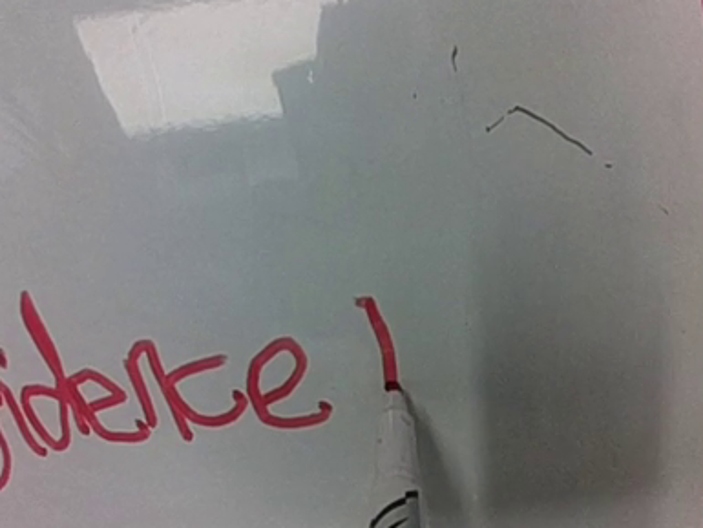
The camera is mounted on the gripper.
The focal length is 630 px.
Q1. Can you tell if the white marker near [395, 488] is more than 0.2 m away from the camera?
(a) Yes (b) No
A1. (b)

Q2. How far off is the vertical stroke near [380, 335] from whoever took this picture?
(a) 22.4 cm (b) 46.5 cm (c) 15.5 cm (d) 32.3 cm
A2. (c)

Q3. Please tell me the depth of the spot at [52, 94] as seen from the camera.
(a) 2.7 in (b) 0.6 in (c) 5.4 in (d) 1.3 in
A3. (c)

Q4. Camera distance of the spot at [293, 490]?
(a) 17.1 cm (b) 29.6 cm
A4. (a)

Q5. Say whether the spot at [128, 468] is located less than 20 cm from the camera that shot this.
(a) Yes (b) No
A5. (a)

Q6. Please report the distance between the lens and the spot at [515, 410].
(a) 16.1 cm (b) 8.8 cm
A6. (a)

